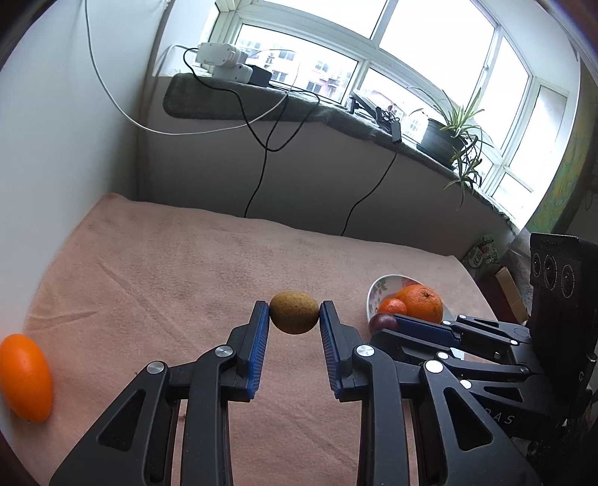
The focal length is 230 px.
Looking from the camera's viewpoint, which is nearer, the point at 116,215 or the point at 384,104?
the point at 116,215

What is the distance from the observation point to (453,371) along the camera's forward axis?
8.1 cm

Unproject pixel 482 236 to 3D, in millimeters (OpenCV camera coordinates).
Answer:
(810, -50, 744)

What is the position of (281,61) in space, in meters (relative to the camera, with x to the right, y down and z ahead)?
(-0.067, -0.937, 0.870)

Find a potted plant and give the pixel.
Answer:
[448,138]

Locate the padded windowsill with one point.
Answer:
[232, 100]

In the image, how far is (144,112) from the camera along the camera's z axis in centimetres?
31.5

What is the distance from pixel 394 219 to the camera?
0.581 metres

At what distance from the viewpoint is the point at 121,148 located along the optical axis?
0.292 meters

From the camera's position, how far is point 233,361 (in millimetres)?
75

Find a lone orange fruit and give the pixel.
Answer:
(25, 378)

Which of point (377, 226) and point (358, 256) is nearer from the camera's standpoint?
point (358, 256)

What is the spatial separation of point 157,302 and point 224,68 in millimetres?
424

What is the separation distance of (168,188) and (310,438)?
494mm

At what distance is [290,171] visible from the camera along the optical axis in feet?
1.464

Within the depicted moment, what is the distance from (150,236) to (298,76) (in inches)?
44.37

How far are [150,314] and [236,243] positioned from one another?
0.495 ft

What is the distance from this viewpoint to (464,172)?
0.428 metres

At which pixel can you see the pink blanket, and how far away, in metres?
(168, 283), 0.220 metres

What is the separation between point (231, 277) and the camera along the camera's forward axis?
0.259 meters

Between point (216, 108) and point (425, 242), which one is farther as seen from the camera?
point (425, 242)

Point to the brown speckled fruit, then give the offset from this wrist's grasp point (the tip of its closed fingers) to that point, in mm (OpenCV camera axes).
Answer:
(293, 312), offset (0, -2, -15)
